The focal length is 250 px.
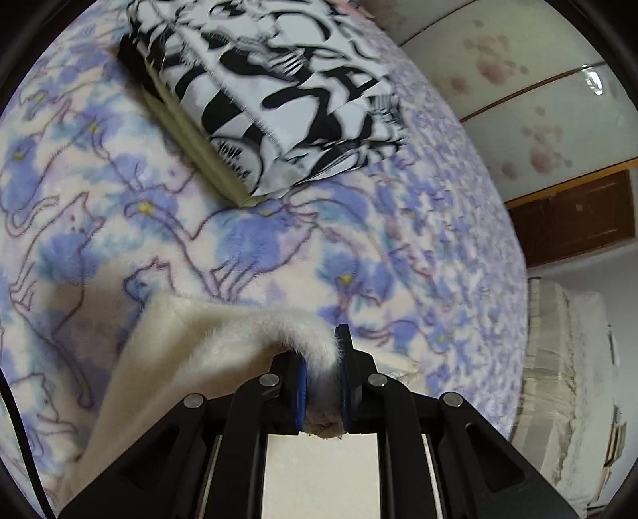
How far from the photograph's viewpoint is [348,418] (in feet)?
0.214

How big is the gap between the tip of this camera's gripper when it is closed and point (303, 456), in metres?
0.107

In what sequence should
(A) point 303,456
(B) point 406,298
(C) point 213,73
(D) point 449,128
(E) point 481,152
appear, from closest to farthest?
(C) point 213,73
(A) point 303,456
(B) point 406,298
(D) point 449,128
(E) point 481,152

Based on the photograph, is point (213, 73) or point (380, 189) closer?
point (213, 73)

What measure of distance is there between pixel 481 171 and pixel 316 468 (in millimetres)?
1140

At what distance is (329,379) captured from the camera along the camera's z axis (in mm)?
89

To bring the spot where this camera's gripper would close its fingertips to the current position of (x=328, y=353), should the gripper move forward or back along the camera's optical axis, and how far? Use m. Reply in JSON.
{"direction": "back", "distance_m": 0.035}

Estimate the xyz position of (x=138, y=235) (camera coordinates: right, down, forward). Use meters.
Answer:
(-0.121, -0.024, 0.134)

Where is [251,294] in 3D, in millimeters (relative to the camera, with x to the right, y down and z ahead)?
(-48, 17, 173)

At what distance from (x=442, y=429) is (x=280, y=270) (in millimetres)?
158

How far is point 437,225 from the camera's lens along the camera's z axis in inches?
14.14

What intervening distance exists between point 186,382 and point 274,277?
0.102 metres

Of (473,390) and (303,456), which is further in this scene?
(473,390)

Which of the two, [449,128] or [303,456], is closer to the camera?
[303,456]

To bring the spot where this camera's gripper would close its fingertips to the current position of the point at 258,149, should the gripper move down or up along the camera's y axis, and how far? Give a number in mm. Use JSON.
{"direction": "up", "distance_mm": 108}

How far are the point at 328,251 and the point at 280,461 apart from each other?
6.95 inches

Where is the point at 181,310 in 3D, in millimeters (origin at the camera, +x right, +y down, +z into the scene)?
(-86, 25, 137)

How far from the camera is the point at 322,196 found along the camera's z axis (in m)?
0.232

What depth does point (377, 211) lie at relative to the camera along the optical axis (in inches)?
10.54

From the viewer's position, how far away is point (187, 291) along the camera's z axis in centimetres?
14.9

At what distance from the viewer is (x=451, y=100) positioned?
1.204 metres

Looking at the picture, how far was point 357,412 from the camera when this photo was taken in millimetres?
66

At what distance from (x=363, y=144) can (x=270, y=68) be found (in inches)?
4.66

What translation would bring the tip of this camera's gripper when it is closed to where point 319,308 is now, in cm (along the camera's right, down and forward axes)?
(0.2, -0.4, 7.2)

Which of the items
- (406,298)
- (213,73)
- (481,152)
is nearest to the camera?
(213,73)

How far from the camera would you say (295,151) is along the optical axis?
0.150 metres

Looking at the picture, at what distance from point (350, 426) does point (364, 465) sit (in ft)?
0.586
